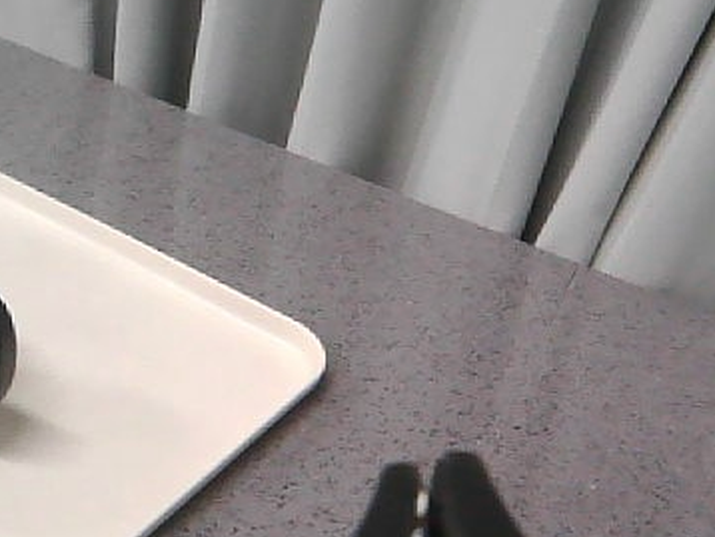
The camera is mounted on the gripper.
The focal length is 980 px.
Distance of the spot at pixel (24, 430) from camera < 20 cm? nope
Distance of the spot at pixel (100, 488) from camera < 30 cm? nope
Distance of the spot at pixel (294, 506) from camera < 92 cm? yep
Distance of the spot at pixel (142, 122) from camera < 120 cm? yep
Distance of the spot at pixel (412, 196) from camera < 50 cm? nope
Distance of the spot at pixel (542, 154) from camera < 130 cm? yep
